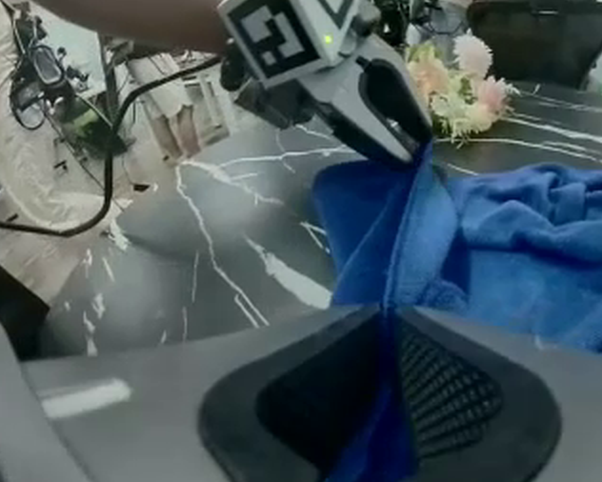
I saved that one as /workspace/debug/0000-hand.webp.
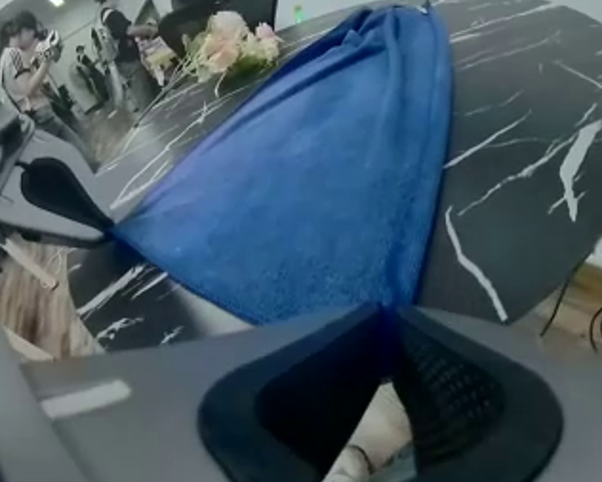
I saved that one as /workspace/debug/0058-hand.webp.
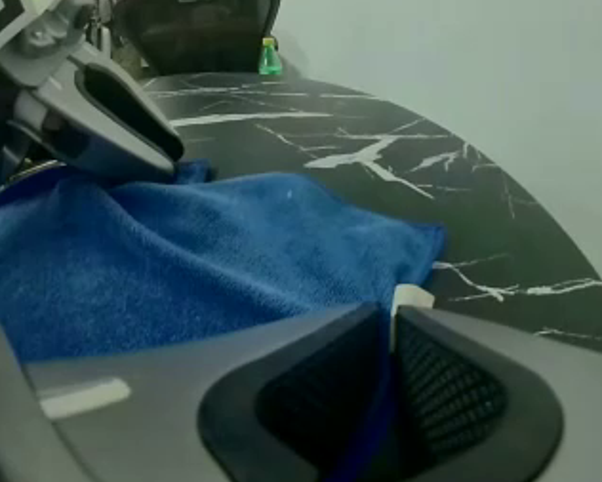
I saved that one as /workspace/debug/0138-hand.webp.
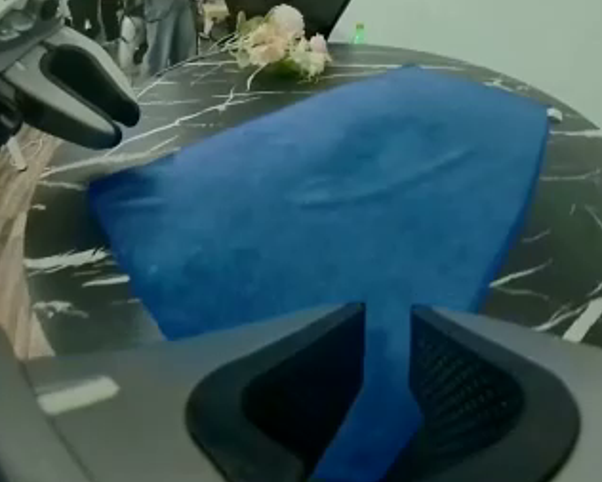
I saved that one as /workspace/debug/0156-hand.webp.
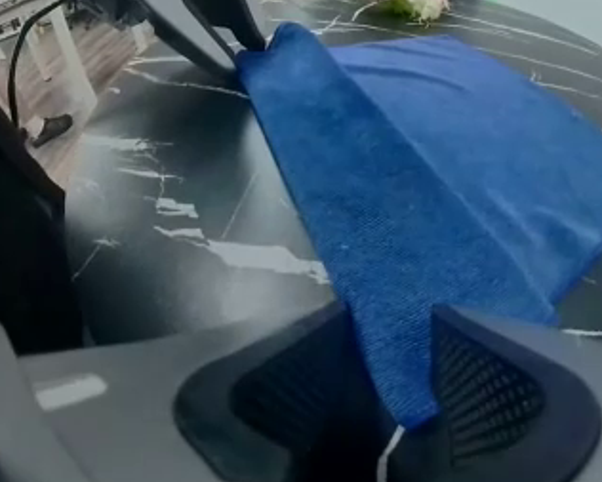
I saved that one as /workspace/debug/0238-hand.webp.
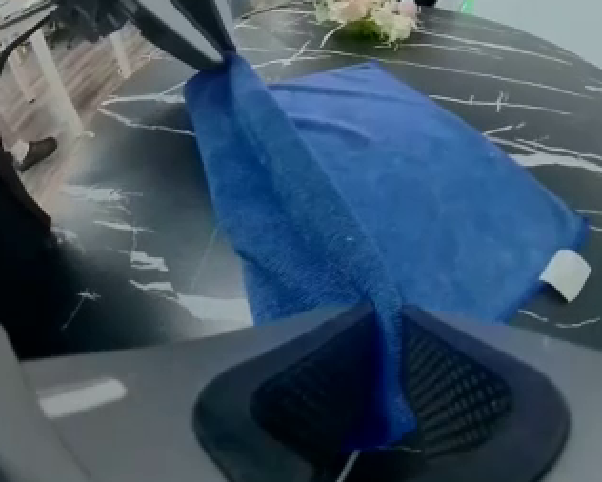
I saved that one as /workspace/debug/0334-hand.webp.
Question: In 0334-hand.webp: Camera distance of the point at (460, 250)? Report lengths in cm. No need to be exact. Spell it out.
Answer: Fifteen centimetres.

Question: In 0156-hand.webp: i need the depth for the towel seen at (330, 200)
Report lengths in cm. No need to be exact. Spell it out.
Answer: Twenty-two centimetres.

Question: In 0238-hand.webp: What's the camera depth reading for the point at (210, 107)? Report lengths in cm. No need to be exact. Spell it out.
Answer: Twenty-two centimetres.

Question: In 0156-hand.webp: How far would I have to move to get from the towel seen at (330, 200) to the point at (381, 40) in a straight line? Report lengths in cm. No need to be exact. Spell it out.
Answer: One hundred thirty-two centimetres.

